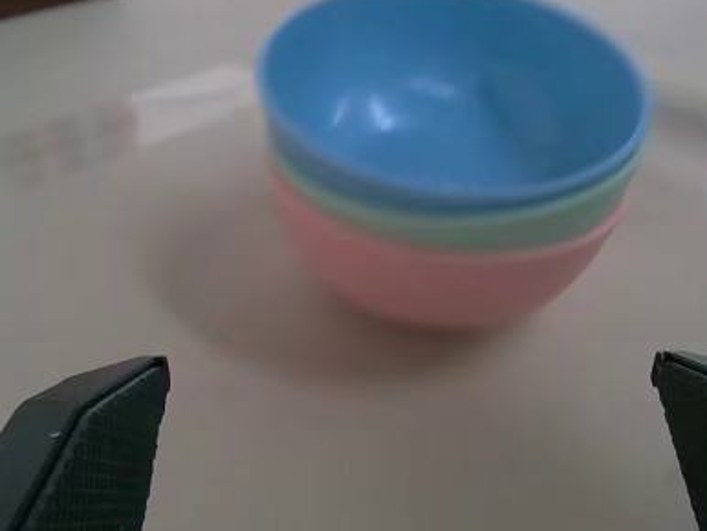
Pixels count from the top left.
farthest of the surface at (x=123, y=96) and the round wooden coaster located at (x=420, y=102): not in this picture
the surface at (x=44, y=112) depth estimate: 16in
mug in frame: false
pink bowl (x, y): (x=442, y=279)
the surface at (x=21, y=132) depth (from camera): 15in
